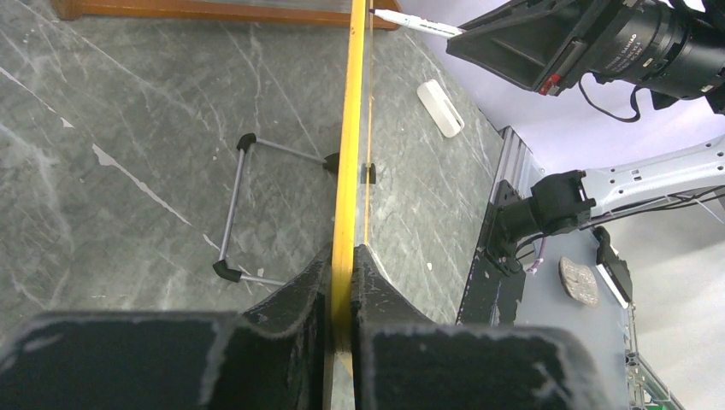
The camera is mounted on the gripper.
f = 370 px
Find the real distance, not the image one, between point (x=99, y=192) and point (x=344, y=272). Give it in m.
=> 0.274
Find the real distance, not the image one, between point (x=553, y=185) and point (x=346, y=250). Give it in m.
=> 0.537
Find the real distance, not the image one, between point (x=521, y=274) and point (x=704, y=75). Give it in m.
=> 0.423
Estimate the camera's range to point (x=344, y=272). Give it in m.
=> 0.110
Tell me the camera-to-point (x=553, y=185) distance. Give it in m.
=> 0.561
